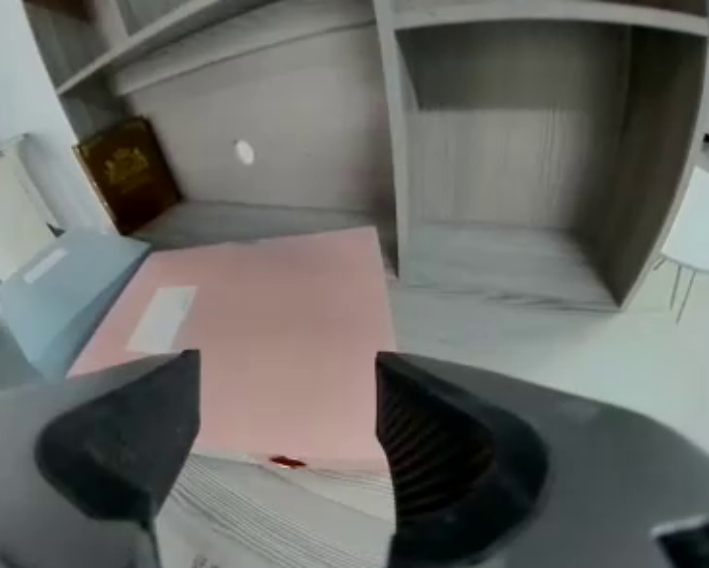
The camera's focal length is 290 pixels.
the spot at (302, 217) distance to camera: 48.3 cm
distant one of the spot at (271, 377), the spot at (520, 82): the spot at (520, 82)
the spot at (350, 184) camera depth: 43.7 cm
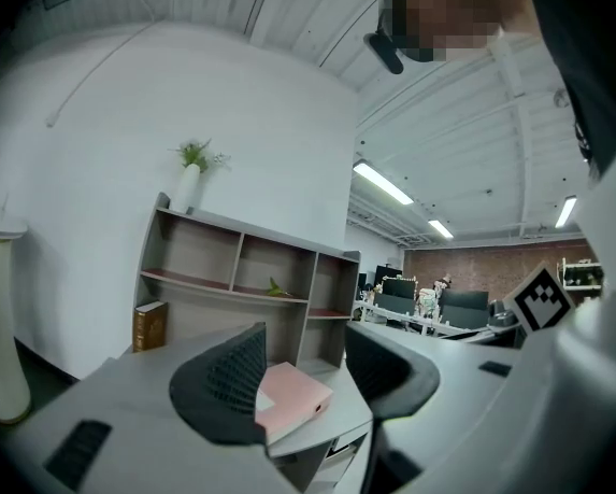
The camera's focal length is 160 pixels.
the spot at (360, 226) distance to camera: 430.0 cm
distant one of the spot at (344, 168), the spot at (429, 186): the spot at (429, 186)
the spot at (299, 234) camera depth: 79.9 cm
